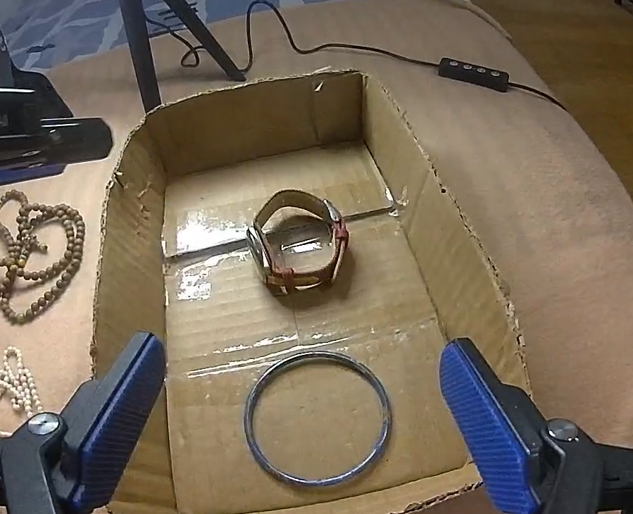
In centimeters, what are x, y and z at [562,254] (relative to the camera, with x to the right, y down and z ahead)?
(16.0, 0.1, 25.1)

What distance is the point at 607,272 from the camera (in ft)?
0.788

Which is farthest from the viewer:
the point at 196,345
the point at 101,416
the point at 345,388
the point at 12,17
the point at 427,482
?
the point at 12,17

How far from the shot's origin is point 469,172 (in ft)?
0.975

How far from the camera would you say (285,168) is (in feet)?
0.995

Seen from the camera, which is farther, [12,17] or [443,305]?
[12,17]

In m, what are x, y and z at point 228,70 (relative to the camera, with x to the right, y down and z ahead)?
(-0.086, -0.182, 0.390)

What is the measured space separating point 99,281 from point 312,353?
0.367 ft

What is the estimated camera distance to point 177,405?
21.0 centimetres

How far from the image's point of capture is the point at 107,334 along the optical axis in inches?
7.15

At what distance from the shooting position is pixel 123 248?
0.726 feet

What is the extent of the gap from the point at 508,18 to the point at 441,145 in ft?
3.759

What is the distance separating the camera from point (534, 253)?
0.253 meters

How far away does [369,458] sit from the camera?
0.186 metres

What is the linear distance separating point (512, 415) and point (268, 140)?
26.3cm

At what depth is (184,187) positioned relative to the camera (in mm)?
300

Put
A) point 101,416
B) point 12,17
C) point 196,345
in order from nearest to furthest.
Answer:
point 101,416 < point 196,345 < point 12,17

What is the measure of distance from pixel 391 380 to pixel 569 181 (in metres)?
0.209

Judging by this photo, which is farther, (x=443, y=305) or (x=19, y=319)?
(x=19, y=319)

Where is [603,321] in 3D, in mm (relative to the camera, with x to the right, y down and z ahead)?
(175, 43, 221)

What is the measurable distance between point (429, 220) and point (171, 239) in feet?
0.531

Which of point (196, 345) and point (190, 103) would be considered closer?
point (196, 345)

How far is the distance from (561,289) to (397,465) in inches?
5.74
